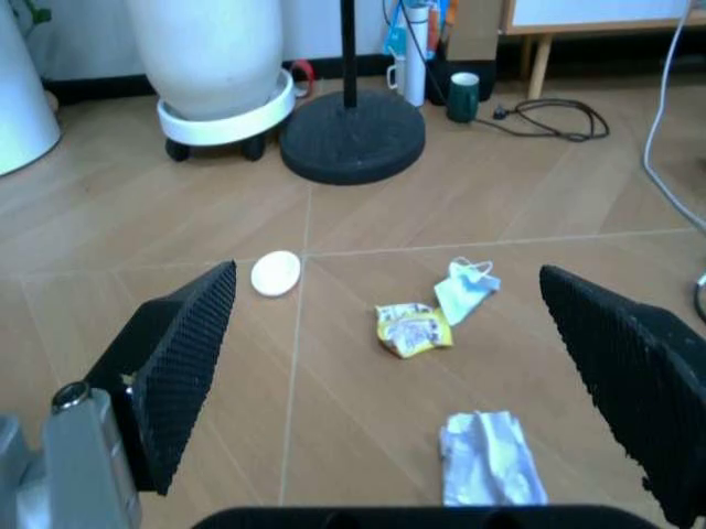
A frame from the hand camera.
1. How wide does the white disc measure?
About 3.8 in.
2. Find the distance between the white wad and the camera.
About 14.6 in.
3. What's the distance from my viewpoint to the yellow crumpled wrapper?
About 22.5 in.
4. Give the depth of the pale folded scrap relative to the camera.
About 23.6 in.
